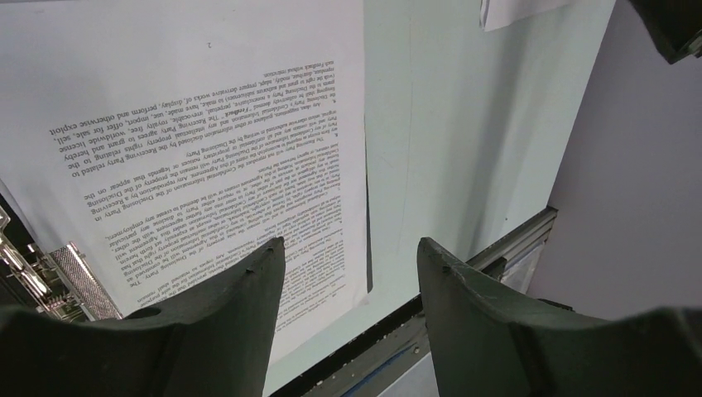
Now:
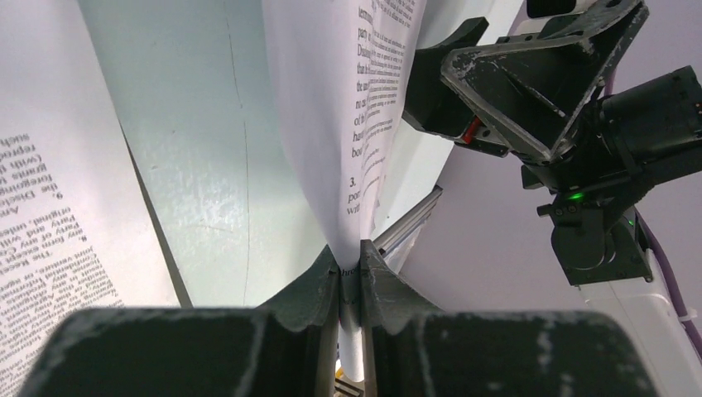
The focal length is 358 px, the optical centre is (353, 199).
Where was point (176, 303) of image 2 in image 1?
[363, 219]
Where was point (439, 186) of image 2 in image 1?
[552, 207]
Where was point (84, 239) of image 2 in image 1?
[336, 135]
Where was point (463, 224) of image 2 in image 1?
[585, 244]
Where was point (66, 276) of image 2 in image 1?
[324, 159]
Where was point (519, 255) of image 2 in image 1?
[658, 271]
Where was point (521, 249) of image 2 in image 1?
[658, 262]
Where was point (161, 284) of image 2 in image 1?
[358, 194]
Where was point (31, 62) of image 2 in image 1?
[343, 26]
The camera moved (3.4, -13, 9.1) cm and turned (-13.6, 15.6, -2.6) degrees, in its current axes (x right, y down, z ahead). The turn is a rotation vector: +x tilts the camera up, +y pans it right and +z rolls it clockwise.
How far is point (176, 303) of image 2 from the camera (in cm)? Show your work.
In image 1: (363, 219)
Lens distortion: small
With the camera's turn undone = (363, 219) rotated by (13.6, -15.6, 2.6) degrees = (264, 130)
Shift in y = 130 - 303 = -173 px
Pixels from centre = 130 - 199 = -69 px
Depth = (focal length * move down - pixels from centre * move ahead) / shift = (358 * (-13) - (-69) * 9.1) / (-173) = (-4654 - (-627.9)) / (-173) = -4026.1 / (-173) = 23.3 cm
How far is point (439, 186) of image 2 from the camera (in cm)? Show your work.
In image 1: (552, 207)
Lens distortion: small
With the camera's turn undone = (552, 207) rotated by (13.6, -15.6, 2.6) degrees = (442, 130)
Shift in y = 130 - 186 = -56 px
Pixels from centre = 130 - 199 = -69 px
Depth = (focal length * move down - pixels from centre * move ahead) / shift = (358 * (-13) - (-69) * 9.1) / (-56) = (-4654 - (-627.9)) / (-56) = -4026.1 / (-56) = 71.9 cm
